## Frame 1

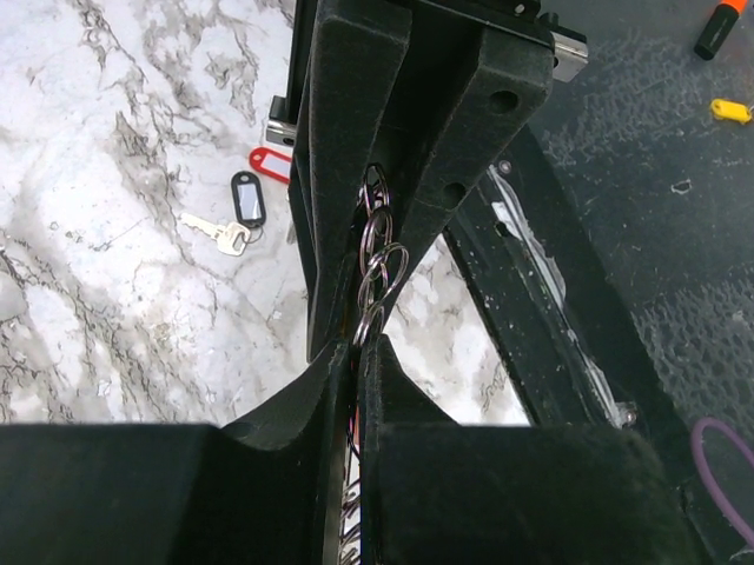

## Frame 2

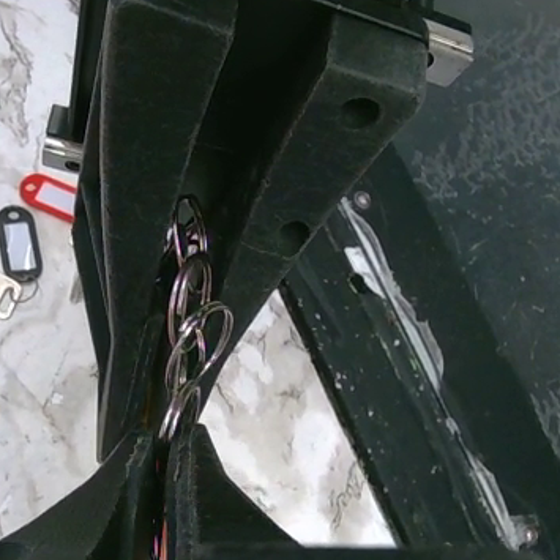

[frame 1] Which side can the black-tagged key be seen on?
left
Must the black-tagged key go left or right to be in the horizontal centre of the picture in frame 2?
right
